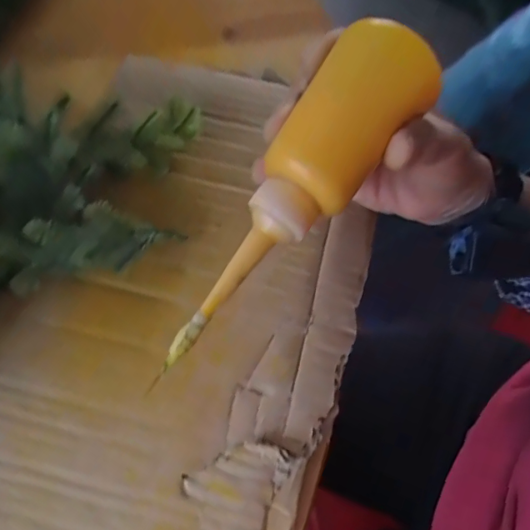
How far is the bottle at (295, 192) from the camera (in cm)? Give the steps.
Edge pixels: (437, 59), (150, 386)
Actual size ≈ 19.7 cm
Size in the image = √((437 − 150)² + (386 − 59)²) = 435 px
Focal length ≈ 480 px
Depth = focal length × actual size / size in the image = 480 × 19.7 / 435 = 21.7 cm
